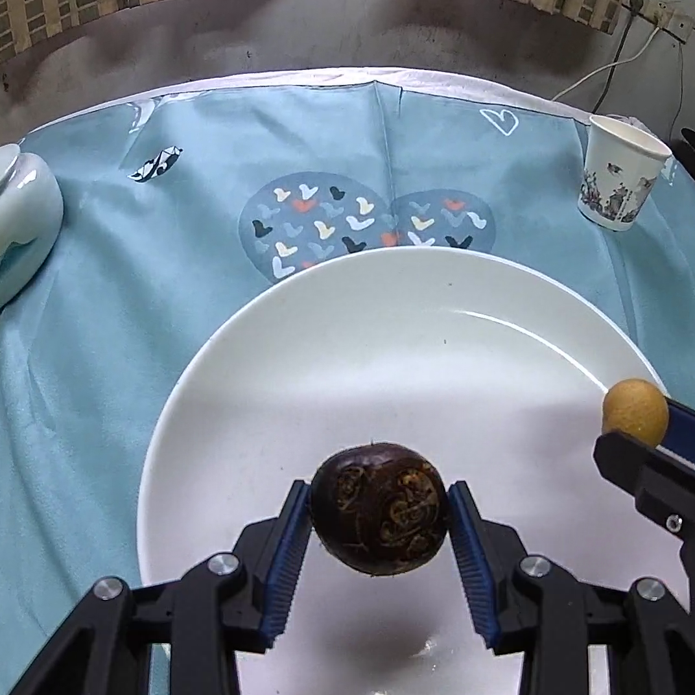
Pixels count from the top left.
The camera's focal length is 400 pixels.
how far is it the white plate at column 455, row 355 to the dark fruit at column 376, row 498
approximately 10.8 centimetres
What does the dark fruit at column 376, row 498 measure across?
approximately 4.0 centimetres
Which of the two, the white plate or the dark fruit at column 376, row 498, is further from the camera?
the white plate
